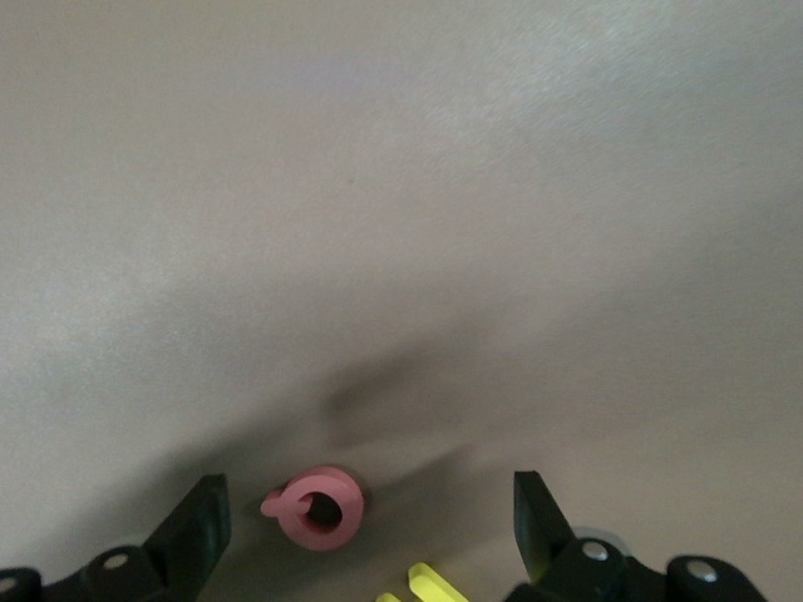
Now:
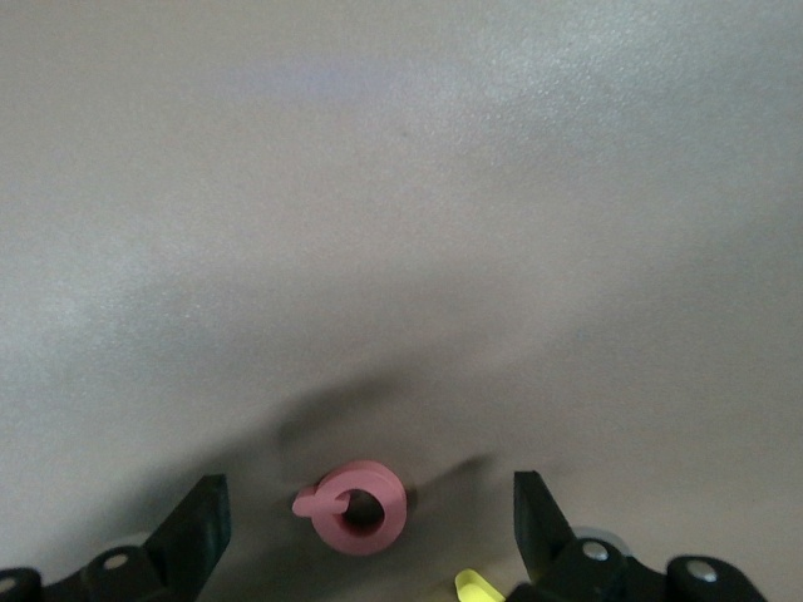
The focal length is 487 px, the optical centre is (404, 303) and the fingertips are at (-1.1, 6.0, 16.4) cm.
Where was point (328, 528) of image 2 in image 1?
[292, 526]
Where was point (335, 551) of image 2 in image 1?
[298, 546]
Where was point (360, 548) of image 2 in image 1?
[321, 544]
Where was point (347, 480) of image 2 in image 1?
[310, 484]
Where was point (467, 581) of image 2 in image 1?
[417, 572]
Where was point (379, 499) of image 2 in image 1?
[337, 501]
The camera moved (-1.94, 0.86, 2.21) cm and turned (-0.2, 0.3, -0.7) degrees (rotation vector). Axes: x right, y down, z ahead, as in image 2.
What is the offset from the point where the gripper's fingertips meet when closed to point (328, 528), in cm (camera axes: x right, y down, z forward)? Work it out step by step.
Match in image 1: (292, 526)
Lens distortion: small
With the camera's turn undone = (292, 526) rotated by (0.2, -0.3, 0.7) degrees = (287, 523)
Disparity in x = 287 - 328 = -41 px
Pixels from centre = 287 - 404 = -117 px
Depth = (focal length × move right - pixels from centre × move ahead) / disparity = (487 × (-1.94) - (-117) × 2.21) / (-41) = (-944.78 - (-258.57)) / (-41) = -686.21 / (-41) = 16.7 cm
Right of the camera = (x - centre x) × depth / focal length = (328 - 404) × 16.7 / 487 = -2.6 cm
Down from the camera = (y - centre y) × depth / focal length = (528 - 303) × 16.7 / 487 = 7.7 cm
From the fingertips = (right, down, depth) - fingertips = (-2.6, 7.7, 16.7) - (-1.1, 6.0, 16.4) = (-1.5, 1.7, 0.3) cm
Between the fingers? no
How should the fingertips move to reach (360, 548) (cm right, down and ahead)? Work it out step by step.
Match in image 1: (321, 544)
Lens distortion: small
With the camera's turn undone = (321, 544) rotated by (0.2, -0.3, 0.7) degrees = (316, 541)
Disparity in x = 316 - 360 = -44 px
Pixels from centre = 316 - 404 = -88 px
Depth = (focal length × move right - pixels from centre × move ahead) / disparity = (487 × (-1.94) - (-88) × 2.21) / (-44) = (-944.78 - (-194.48)) / (-44) = -750.3 / (-44) = 17.1 cm
Right of the camera = (x - centre x) × depth / focal length = (360 - 404) × 17.1 / 487 = -1.5 cm
Down from the camera = (y - centre y) × depth / focal length = (548 - 303) × 17.1 / 487 = 8.6 cm
From the fingertips = (right, down, depth) - fingertips = (-1.5, 8.6, 17.1) - (-1.1, 6.0, 16.4) = (-0.4, 2.6, 0.7) cm
Between the fingers? no
